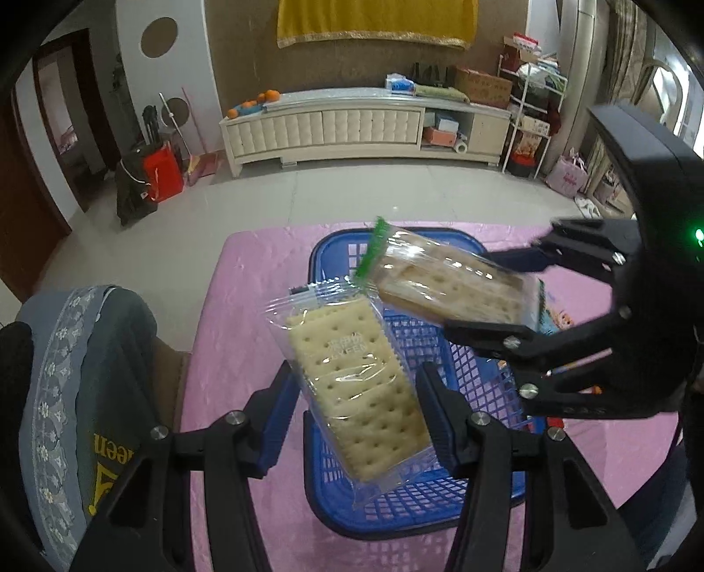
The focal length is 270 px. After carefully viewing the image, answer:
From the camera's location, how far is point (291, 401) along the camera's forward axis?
0.316 feet

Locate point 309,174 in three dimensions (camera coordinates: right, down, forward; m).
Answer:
(-0.261, -0.681, 1.379)

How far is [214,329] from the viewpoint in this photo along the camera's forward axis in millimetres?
343

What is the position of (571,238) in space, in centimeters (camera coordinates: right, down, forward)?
(14.0, -3.8, 13.2)

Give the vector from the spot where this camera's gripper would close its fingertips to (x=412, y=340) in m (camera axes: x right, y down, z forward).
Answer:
(0.070, 0.021, 0.200)

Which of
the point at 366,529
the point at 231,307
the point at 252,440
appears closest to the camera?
the point at 252,440

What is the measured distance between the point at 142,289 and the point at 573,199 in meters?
2.673

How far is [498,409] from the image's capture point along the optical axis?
0.198 meters

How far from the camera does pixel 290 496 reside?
0.223 metres

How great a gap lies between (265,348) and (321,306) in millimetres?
242

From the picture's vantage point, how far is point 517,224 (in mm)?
1179

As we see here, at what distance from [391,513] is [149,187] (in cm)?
182.3

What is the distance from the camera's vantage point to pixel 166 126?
1.188 m

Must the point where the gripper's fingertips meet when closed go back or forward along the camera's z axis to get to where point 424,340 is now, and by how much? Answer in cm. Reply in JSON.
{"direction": "forward", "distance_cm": 19.9}

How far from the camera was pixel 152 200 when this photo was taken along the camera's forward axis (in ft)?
4.075

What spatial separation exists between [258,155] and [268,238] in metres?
1.208

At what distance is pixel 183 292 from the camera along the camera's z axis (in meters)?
0.919

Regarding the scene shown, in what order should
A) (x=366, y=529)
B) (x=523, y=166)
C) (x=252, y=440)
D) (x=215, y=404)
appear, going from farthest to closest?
(x=523, y=166) > (x=215, y=404) > (x=366, y=529) > (x=252, y=440)

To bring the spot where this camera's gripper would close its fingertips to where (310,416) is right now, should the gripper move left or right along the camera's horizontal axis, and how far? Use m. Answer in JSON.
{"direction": "left", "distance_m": 0.030}

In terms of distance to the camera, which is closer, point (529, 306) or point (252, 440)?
point (252, 440)

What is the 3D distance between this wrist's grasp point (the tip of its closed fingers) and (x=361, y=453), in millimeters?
46

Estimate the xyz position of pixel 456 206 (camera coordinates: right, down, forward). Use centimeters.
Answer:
(49.8, -44.6, 122.4)

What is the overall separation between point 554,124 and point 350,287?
1.935 metres

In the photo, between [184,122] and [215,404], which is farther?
[184,122]

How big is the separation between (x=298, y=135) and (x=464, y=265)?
1.454 m

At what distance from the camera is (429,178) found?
1.366 m

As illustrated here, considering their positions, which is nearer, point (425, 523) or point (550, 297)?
point (425, 523)
